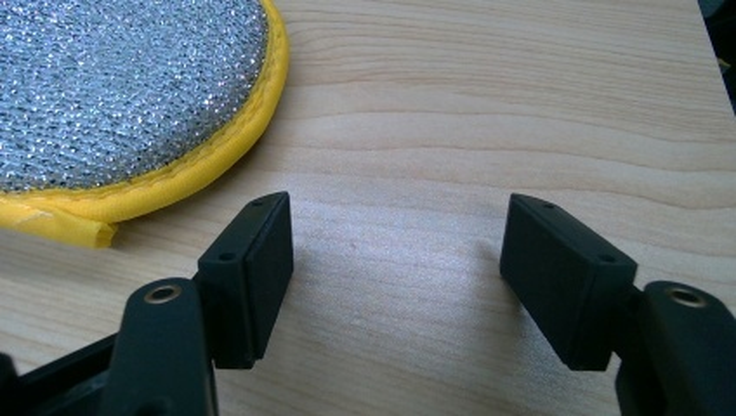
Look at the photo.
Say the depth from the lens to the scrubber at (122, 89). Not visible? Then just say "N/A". 0.107 meters
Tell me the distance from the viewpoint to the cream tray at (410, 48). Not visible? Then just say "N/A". N/A
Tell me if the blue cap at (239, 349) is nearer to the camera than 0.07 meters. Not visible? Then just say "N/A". N/A
